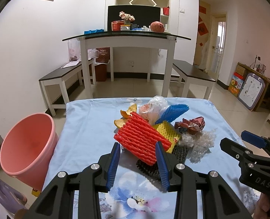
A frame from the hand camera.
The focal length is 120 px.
[request] How far is the blue cloth table at (92, 122) from where the picture was taken in cm? Tell me briefly.
[reply] 29.9 cm.
[request] Which is at less depth: pixel (152, 116) or pixel (64, 92)? Tell me briefly.
[reply] Pixel (152, 116) is closest.
[request] how far is it pixel (199, 34) to the blue cloth table at (92, 122)
[cm] Tell me briefly.
[reply] 356.9 cm or so.
[request] Say which is more distant from the camera: pixel (103, 29) or pixel (206, 41). Tell me briefly.
[reply] Pixel (206, 41) sits farther back.
[request] Calculate the distance from pixel (220, 71) to pixel (152, 116). [cm] Tell me briefly.
[reply] Roughly 295.3 cm.
[request] Say how much deeper pixel (199, 34) sits than pixel (135, 126). [cm] Tell me briefly.
[reply] The gap is 214.5 cm.
[request] What's the depth of pixel (220, 71) in this frame in cm? Tell me briefly.
[reply] The depth is 213.8 cm.
